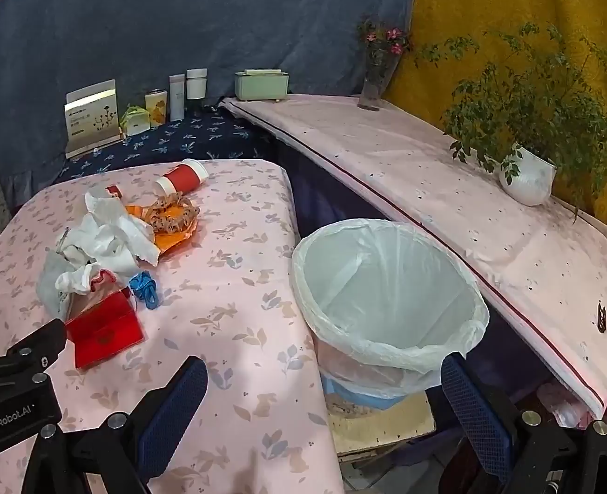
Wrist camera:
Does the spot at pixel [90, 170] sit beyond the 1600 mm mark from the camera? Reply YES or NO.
NO
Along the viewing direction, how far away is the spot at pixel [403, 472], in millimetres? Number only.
710
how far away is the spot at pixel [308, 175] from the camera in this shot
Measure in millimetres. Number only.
906
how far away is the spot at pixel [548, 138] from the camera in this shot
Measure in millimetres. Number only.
532
